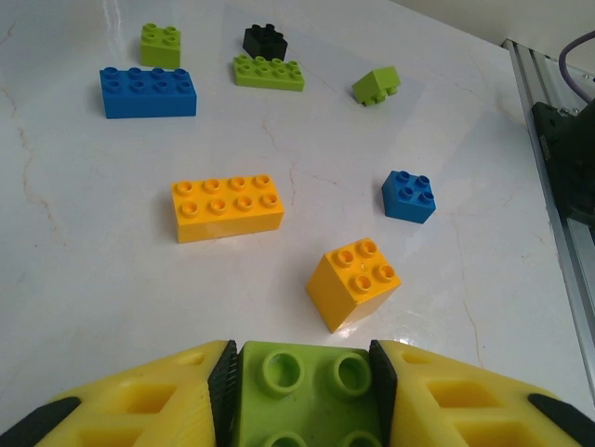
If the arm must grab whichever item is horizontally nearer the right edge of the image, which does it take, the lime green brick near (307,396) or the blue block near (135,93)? The lime green brick
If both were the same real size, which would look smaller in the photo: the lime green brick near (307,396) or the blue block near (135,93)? The blue block
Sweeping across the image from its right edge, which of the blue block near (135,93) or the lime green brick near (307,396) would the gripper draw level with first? The lime green brick
